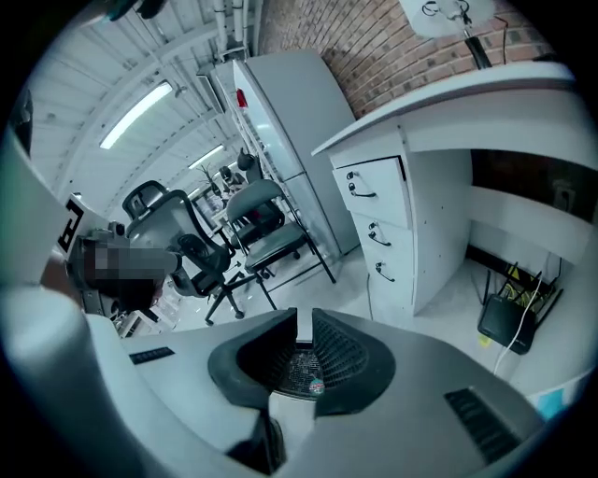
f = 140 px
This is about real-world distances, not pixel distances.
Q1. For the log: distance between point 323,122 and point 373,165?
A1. 639mm

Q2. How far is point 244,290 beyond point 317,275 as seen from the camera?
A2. 267mm

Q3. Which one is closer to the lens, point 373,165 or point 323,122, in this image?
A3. point 373,165

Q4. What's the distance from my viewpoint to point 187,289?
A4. 802mm

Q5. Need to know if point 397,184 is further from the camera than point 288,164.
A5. nope

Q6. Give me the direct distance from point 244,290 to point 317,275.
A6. 769mm

